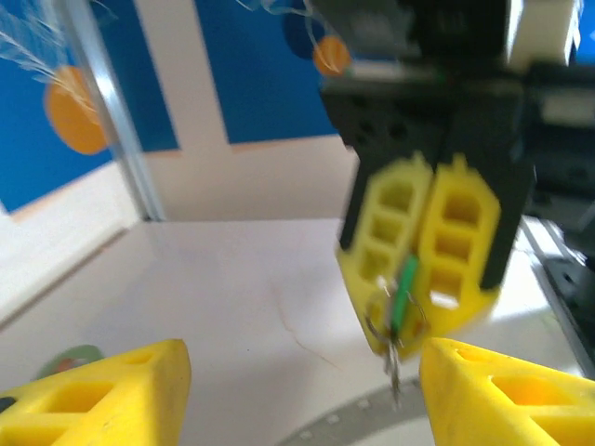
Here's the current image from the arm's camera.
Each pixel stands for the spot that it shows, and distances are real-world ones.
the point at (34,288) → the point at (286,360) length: 18.9 in
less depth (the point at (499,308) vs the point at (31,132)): the point at (499,308)
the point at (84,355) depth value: 11.4 in
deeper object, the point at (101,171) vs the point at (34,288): the point at (101,171)
